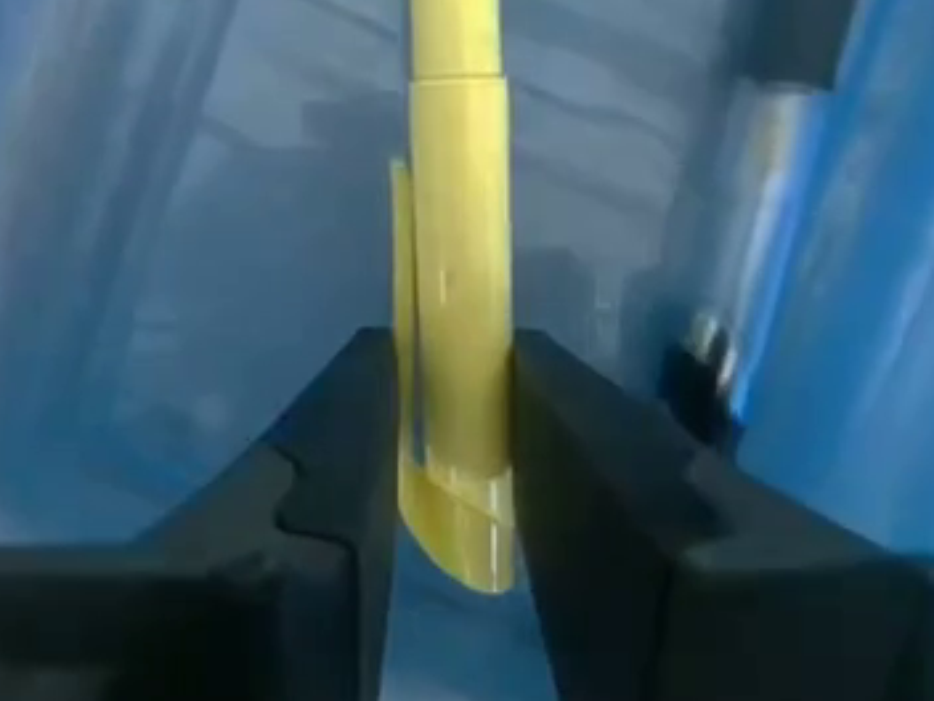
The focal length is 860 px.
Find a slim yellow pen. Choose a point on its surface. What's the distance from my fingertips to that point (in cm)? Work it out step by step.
Where the fingertips would meet: pixel (456, 381), depth ≈ 10.9 cm
Slim yellow pen: pixel (449, 160), depth ≈ 9.9 cm
Ahead = object depth − fingertip depth = 9.9 − 10.9 = -1.0 cm
Right of the fingertips ≈ -0.2 cm
Down from the fingertips ≈ -2.7 cm
Distance = √(ahead² + right² + down²) = √((-1.0)² + (-0.2)² + (-2.7)²) = 2.9 cm
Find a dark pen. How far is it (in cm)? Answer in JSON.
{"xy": [800, 57], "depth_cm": 11.0}
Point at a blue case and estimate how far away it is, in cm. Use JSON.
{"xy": [9, 266], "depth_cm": 11.8}
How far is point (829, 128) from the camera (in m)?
0.114
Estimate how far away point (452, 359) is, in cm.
9.9
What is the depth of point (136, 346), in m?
0.119
